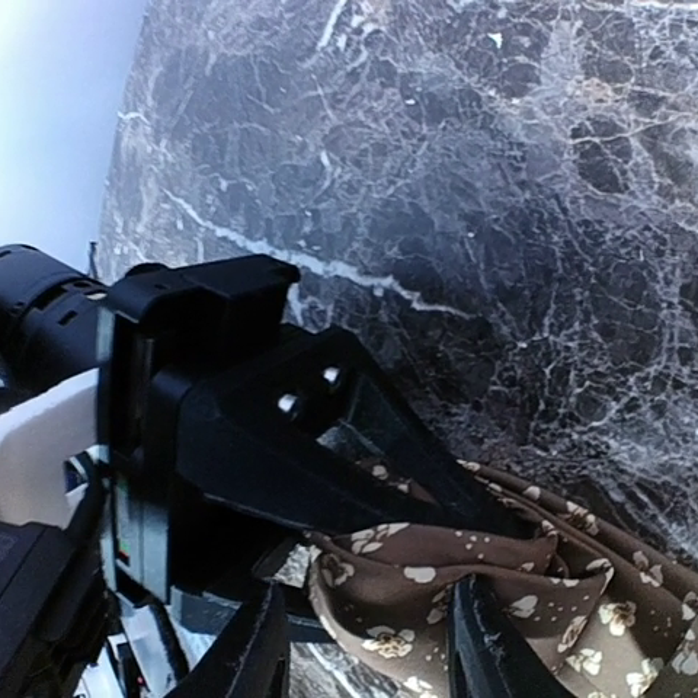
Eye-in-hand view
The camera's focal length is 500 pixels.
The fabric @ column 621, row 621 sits 2.2in from the gripper's fingertips.
